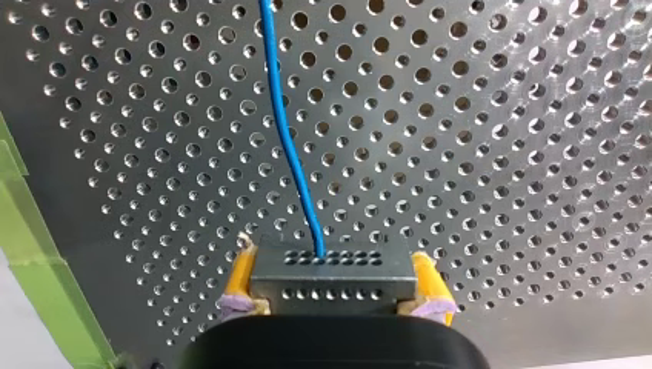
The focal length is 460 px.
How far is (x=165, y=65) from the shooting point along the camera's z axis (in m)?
0.258

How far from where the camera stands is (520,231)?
30.2 cm

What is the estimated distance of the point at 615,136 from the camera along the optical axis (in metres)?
0.267

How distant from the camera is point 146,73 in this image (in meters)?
0.262

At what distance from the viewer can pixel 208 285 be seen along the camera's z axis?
0.333m

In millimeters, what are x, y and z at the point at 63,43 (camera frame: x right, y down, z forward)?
(-145, -84, 254)

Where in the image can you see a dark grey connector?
[329,271]

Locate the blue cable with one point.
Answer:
(288,154)

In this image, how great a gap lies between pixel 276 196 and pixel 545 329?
219 mm

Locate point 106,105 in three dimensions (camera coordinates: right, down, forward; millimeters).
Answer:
(-128, -54, 270)

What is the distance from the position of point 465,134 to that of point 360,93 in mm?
69

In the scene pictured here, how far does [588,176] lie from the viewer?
0.917 feet

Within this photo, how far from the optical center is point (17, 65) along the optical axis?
26.1cm

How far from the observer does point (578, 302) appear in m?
0.326

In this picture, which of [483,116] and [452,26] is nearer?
[452,26]

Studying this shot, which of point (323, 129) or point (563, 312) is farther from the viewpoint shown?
point (563, 312)

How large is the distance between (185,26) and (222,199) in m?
0.105

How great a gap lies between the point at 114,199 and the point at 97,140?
0.040 meters

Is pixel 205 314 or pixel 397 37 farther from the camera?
pixel 205 314
